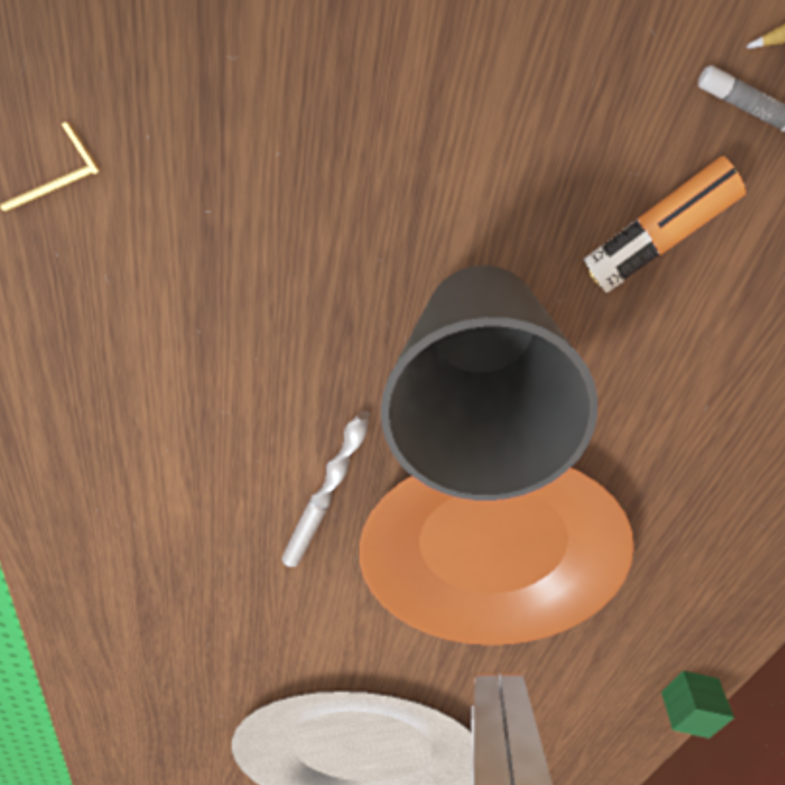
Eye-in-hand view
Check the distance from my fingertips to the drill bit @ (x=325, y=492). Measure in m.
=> 0.241 m.
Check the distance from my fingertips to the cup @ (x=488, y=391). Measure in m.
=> 0.192 m.
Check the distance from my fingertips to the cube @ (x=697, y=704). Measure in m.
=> 0.395 m.
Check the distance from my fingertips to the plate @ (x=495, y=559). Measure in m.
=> 0.269 m.
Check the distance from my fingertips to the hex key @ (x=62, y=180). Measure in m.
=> 0.277 m.
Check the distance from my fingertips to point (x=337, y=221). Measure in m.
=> 0.220 m.
